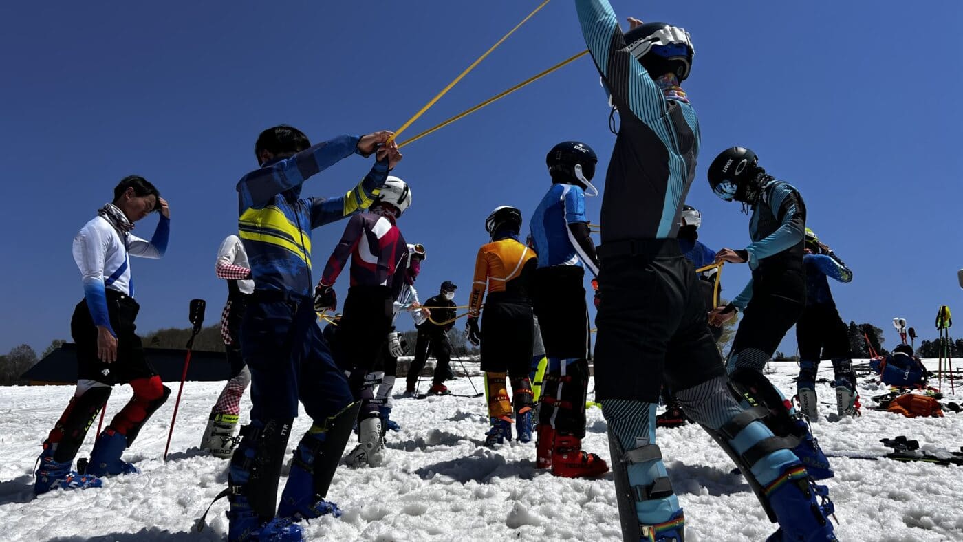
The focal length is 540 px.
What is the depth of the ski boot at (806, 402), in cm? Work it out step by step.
Edges: (807, 387), (810, 422)
Real size ≈ 38.5 cm
Size in pixels = sqrt((810 - 807)^2 + (422 - 387)^2) = 35 px
Depth = focal length * real size / size in pixels = 540 * 38.5 / 35 = 594.0 cm
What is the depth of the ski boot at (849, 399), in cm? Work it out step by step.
Edges: (844, 385), (844, 416)
Real size ≈ 36.1 cm
Size in pixels = 416 - 385 = 31 px
Depth = focal length * real size / size in pixels = 540 * 36.1 / 31 = 628.8 cm
